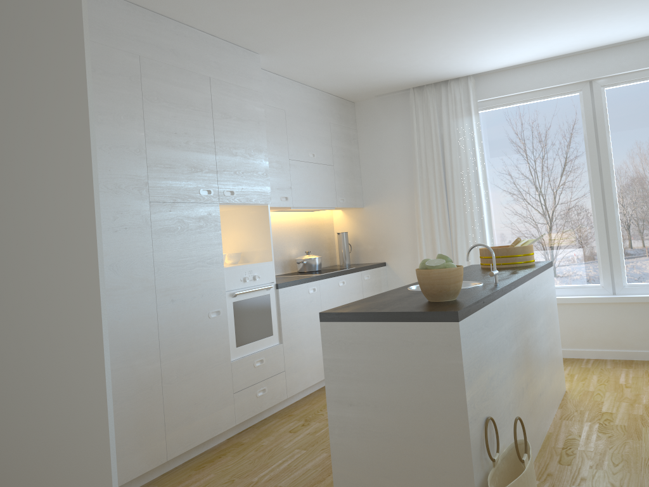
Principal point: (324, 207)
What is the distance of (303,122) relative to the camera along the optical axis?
16.9 ft

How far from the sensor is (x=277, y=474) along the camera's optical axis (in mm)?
3058

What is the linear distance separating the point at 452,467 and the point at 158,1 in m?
2.84

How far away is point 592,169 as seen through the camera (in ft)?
16.4

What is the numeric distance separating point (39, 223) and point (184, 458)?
2068 mm

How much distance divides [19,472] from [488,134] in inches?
187

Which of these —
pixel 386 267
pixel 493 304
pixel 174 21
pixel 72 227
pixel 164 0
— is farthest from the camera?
pixel 386 267

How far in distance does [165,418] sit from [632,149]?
4323 millimetres

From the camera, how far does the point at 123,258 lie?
9.84 ft

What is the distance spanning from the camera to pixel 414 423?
85.1 inches

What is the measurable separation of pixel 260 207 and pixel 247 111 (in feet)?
2.36

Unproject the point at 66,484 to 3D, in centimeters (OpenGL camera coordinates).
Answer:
(-83, -89, -181)

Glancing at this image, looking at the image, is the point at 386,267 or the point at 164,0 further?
the point at 386,267

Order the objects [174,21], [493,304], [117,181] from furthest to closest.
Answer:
[174,21] > [117,181] > [493,304]

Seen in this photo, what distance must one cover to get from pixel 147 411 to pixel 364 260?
3372 millimetres

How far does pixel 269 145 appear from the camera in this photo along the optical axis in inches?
183

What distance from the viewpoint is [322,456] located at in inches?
128

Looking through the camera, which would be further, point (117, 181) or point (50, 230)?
point (117, 181)

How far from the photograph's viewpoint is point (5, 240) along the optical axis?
6.50 ft

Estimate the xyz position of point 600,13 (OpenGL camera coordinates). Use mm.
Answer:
(1993, 1403, -4050)

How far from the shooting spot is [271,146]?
467 centimetres

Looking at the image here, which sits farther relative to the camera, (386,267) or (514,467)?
(386,267)

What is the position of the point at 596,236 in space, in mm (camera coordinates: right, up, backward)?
(2431, -251, -5010)
